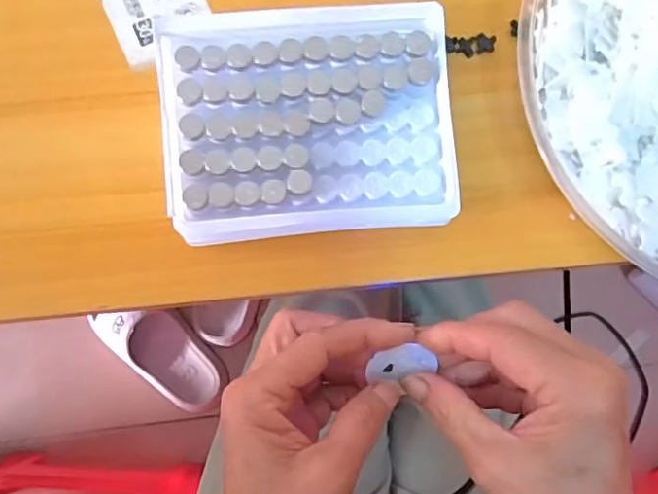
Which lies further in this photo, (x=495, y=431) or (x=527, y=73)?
(x=527, y=73)

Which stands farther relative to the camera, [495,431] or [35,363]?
[35,363]

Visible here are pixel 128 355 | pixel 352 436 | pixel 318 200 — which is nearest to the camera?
pixel 352 436

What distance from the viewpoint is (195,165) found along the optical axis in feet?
0.866

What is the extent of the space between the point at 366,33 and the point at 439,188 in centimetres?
7.6

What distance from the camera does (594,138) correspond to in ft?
0.930

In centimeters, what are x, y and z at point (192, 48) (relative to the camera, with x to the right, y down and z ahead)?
(-5.9, -8.5, 27.2)

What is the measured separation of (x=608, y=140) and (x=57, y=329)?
722 mm

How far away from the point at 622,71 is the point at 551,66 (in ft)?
0.111

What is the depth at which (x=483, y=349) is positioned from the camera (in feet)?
0.756

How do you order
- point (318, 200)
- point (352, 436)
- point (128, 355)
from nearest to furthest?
point (352, 436)
point (318, 200)
point (128, 355)

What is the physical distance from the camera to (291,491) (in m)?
0.211

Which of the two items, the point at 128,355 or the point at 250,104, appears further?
the point at 128,355

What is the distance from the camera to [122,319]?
0.726m

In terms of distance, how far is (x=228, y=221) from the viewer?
271 millimetres

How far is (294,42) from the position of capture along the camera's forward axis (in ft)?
0.902

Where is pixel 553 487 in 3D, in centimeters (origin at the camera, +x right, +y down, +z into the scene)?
(8.6, 9.2, 20.7)

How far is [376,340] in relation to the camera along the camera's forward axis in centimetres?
24.5

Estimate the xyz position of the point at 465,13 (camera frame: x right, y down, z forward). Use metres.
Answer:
(0.071, -0.118, 0.316)

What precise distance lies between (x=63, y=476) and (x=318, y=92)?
2.246 feet

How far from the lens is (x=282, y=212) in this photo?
0.271 meters

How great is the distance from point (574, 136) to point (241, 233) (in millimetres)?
166

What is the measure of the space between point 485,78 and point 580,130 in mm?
57
